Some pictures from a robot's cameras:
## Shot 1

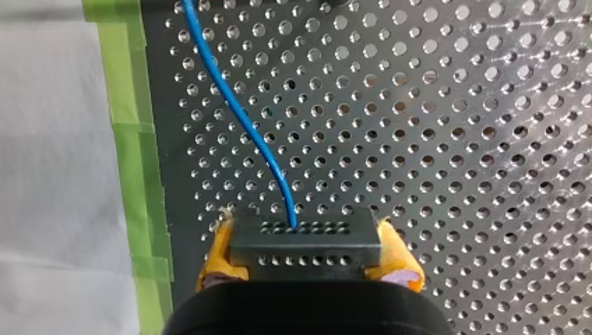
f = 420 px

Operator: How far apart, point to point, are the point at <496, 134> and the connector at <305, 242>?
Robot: The distance is about 22.5 cm.
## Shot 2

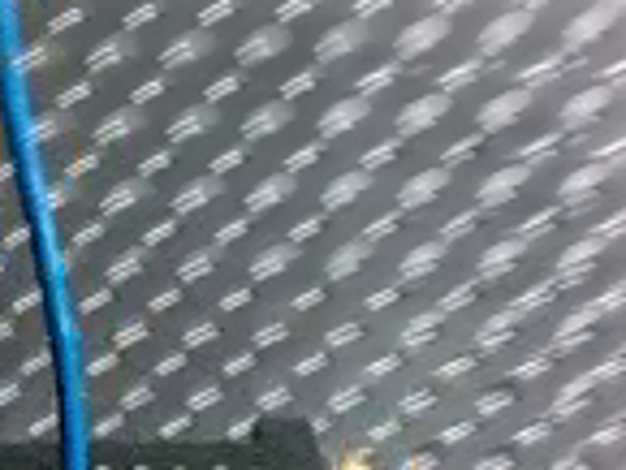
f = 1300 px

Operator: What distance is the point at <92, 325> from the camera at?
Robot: It's about 36.9 cm away.
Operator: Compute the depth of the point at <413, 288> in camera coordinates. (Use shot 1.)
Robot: Its depth is about 12.4 cm.
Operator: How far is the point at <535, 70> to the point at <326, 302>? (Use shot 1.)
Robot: ~26.0 cm
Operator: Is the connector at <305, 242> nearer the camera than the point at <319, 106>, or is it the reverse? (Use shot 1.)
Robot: The connector at <305, 242>.
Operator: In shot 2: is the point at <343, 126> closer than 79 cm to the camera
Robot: yes
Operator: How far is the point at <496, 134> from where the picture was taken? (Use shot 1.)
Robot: Looks like 29.4 cm.
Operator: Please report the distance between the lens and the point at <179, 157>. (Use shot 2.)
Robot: Somewhere near 35.5 cm.
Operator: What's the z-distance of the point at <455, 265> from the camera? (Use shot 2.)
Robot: It's about 36.3 cm away.
